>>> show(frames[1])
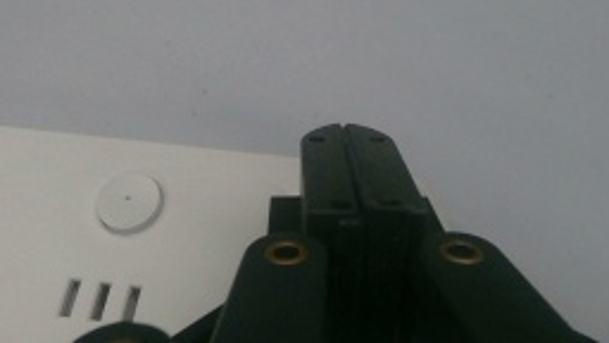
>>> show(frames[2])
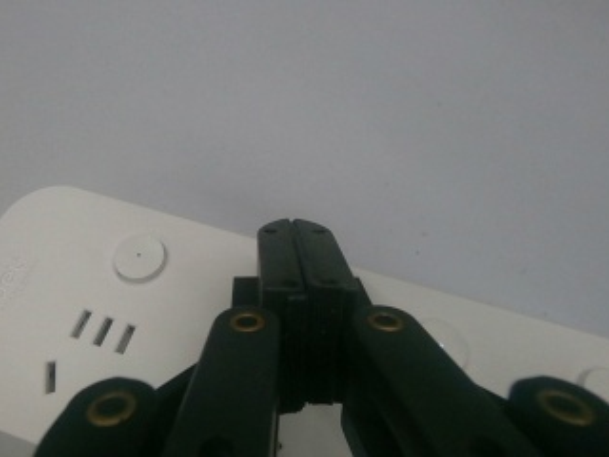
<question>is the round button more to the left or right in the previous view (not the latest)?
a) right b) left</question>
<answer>b) left</answer>
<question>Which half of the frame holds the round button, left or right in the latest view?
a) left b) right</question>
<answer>a) left</answer>
